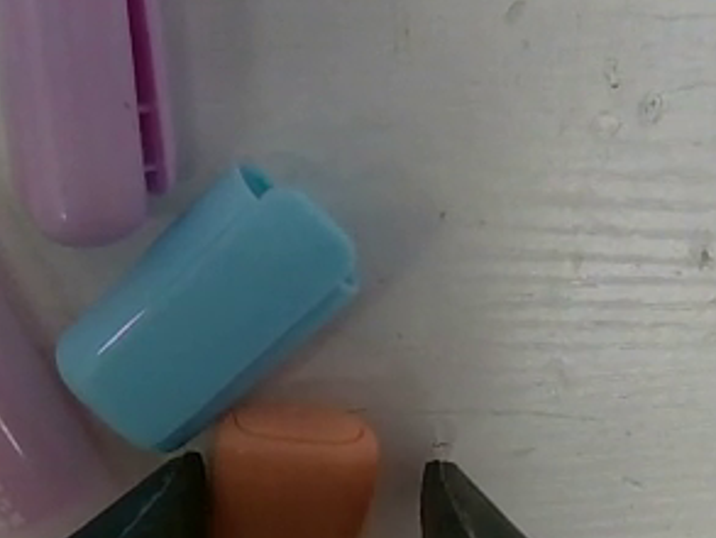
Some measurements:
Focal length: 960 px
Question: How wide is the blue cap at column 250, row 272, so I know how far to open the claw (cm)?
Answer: 2.3cm

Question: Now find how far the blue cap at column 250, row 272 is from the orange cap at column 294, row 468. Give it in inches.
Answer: 1.1in

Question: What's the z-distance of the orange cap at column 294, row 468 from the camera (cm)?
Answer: 13.1cm

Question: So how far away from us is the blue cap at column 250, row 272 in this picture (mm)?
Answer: 122mm

